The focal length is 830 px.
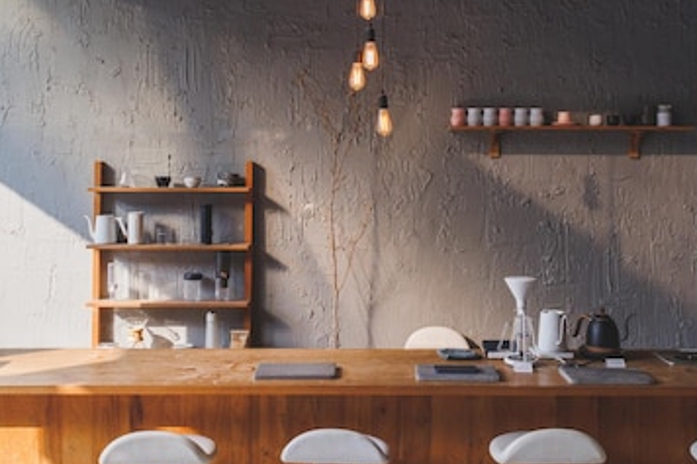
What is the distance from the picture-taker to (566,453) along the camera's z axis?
2861 millimetres

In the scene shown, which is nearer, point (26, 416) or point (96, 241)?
point (26, 416)

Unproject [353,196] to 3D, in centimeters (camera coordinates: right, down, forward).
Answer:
(3, -23, 533)

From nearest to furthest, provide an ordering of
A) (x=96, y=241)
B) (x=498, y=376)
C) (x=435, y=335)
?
(x=498, y=376)
(x=435, y=335)
(x=96, y=241)

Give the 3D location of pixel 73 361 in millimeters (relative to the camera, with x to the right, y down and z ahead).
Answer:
(-1170, 546, 3571)

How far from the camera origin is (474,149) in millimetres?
5292

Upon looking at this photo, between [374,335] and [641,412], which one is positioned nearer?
[641,412]

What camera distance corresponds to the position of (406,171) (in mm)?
5314

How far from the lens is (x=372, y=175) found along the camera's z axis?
5.32 m

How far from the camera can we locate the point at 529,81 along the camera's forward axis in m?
5.25

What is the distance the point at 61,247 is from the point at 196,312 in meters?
0.98

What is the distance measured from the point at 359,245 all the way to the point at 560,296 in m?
1.34

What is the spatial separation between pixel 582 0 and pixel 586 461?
336cm

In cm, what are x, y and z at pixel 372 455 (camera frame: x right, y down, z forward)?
(8, 75, 287)

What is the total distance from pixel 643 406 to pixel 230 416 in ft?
5.45

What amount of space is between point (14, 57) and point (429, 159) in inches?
109

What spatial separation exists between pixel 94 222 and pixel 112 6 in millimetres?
1404

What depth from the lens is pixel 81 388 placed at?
3.14 meters

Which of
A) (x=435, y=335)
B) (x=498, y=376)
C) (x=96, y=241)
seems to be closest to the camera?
(x=498, y=376)

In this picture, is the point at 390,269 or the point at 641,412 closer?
the point at 641,412

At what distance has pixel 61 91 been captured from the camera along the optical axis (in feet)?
17.5

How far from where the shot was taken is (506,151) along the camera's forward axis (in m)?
5.29

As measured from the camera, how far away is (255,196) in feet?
17.6
